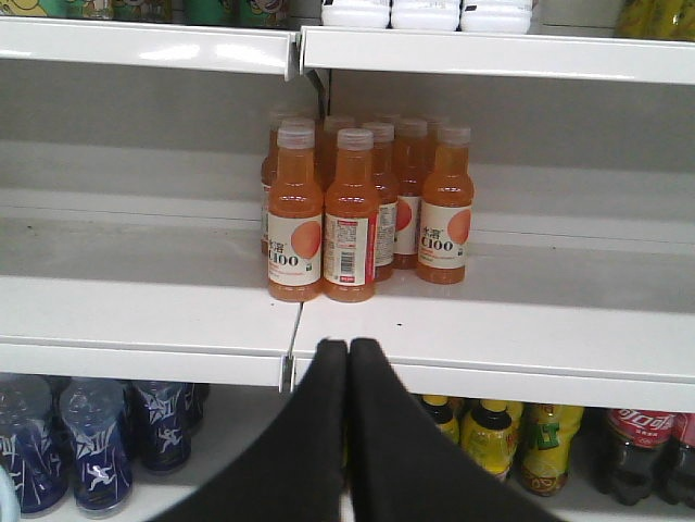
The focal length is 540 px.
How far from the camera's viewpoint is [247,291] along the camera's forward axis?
65.1 cm

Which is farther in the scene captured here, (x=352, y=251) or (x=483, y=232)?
(x=483, y=232)

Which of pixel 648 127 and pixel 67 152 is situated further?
pixel 67 152

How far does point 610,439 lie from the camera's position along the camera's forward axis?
0.732 m

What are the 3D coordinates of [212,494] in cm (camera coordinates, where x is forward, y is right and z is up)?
(6.3, -1.5, -2.9)

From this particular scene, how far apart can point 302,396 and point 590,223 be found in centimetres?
82.7

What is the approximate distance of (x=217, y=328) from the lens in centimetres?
56.9

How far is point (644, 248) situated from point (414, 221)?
1.275ft

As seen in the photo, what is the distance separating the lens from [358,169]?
23.30 inches

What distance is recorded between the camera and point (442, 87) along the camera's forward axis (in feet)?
2.519

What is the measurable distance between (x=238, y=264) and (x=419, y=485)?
2.215 ft

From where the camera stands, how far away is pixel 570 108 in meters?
0.766

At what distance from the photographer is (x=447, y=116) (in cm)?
78.2

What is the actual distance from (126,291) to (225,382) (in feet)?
0.623

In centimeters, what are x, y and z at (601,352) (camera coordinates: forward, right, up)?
(55.7, 26.4, -11.1)

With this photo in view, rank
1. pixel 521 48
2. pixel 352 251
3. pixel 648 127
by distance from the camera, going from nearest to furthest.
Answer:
pixel 521 48 → pixel 352 251 → pixel 648 127

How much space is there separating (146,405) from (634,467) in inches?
25.74

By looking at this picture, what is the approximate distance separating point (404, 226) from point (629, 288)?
0.995ft

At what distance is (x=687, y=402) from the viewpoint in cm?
52.3

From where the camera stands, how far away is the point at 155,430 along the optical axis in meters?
0.739

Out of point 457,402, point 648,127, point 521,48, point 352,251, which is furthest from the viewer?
point 648,127

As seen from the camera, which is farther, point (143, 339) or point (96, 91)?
point (96, 91)

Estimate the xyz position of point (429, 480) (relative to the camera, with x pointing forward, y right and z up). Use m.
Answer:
(0.067, 0.011, -0.029)
